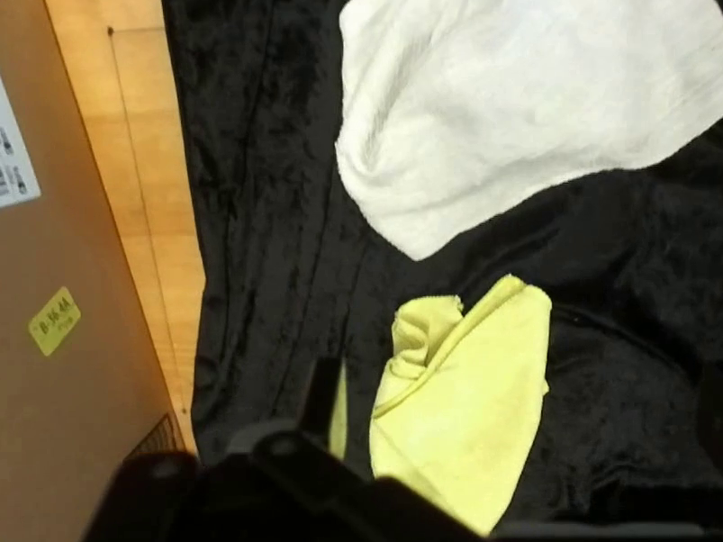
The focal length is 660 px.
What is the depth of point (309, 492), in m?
0.102
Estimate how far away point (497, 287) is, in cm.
48.6
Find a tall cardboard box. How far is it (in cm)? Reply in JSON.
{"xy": [0, 367], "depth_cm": 37.6}
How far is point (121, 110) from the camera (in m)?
0.494
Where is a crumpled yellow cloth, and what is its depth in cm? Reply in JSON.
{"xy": [469, 411], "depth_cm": 47.2}
